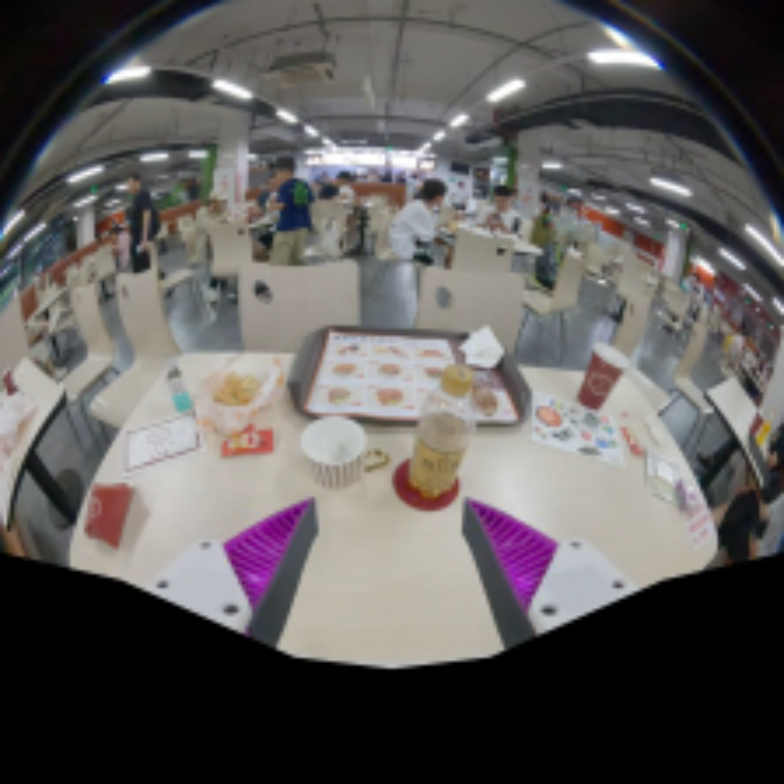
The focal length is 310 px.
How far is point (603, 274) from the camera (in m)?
3.863
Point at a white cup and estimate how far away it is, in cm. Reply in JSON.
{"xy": [337, 446], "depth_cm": 40.0}
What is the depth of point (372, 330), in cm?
68.7
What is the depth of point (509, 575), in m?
0.080
